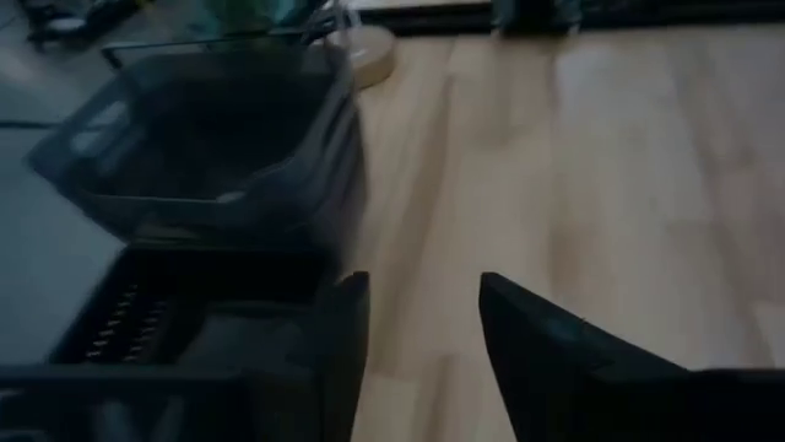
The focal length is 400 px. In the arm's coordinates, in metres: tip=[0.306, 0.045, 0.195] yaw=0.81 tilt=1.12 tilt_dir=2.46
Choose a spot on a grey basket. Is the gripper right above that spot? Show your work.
Grey basket: pixel (222, 147)
Going straight down, the gripper lands: below the picture
Offset right in the picture ≈ -0.215 m
Offset up in the picture ≈ 0.283 m
Picture right, in the arm's axes = (cos(yaw), sin(yaw)) = (cos(0.81), sin(0.81)) = (0.689, 0.724)
Picture up, in the arm's axes = (-sin(yaw), cos(yaw)) = (-0.724, 0.689)
Move = offset right · picture right + offset up · picture up = -0.215 · (0.689, 0.724) + 0.283 · (-0.724, 0.689) = (-0.353, 0.039) m
Target = tip + move = (0.306, 0.045) + (-0.353, 0.039) = (-0.047, 0.084) m
Length of the move = √((-0.353)² + 0.039²) = 0.355 m
Lined up (within 0.02 m)? 0.355 ≥ 0.02, so no
